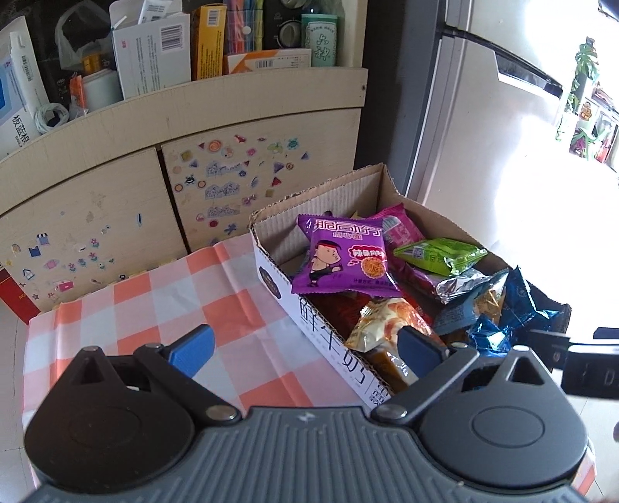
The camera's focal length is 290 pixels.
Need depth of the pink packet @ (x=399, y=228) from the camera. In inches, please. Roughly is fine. The z-distance from the camera to the pink packet @ (x=399, y=228) is 12 in.
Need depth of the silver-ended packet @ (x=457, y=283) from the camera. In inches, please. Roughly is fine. The z-distance from the camera to the silver-ended packet @ (x=457, y=283) is 9 in.
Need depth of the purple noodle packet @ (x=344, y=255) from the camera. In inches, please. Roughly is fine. The z-distance from the camera to the purple noodle packet @ (x=344, y=255) is 10 in.
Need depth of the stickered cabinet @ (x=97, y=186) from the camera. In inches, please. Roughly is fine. The z-distance from the camera to the stickered cabinet @ (x=97, y=186) is 10 in.
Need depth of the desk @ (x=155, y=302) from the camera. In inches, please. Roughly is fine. The z-distance from the camera to the desk @ (x=155, y=302) is 12 in.
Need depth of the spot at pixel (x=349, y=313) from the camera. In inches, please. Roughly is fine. The z-distance from the camera to the spot at pixel (x=349, y=313) is 10 in.
